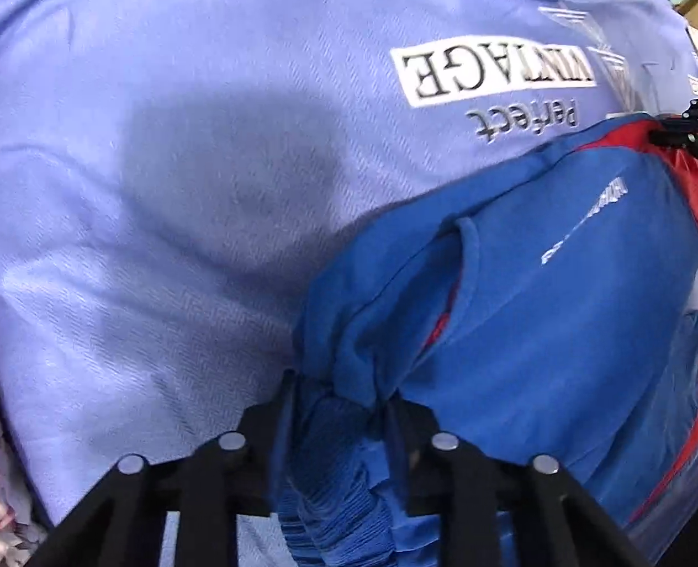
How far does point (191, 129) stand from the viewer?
0.426 ft

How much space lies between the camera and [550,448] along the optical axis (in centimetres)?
14.5

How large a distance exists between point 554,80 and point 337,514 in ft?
0.891

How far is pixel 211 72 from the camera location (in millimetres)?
130

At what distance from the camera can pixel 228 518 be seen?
53mm

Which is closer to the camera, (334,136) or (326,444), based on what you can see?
(326,444)

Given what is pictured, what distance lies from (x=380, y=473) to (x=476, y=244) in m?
0.099

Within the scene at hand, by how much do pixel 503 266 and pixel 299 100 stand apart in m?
0.116

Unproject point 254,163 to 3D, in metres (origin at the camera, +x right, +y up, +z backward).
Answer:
(-0.040, 0.052, -0.137)

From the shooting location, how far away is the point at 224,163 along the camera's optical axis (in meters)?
0.134

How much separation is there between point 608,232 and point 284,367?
0.649ft

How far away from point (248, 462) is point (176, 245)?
9.7 cm

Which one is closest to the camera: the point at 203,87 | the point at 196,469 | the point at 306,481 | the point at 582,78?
the point at 196,469

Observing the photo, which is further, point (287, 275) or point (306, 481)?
point (287, 275)

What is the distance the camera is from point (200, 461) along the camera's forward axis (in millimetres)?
68

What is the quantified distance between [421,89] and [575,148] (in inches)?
4.15

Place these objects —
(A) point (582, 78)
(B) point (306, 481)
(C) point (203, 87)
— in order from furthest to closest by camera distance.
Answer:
(A) point (582, 78) → (C) point (203, 87) → (B) point (306, 481)

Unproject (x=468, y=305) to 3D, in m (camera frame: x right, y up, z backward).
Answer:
(0.047, -0.008, -0.128)

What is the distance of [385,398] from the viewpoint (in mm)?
110

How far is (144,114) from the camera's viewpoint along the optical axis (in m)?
0.124

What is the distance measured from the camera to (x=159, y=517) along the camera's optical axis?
5.9cm

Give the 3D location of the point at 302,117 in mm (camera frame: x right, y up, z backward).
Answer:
(-20, 75, -141)
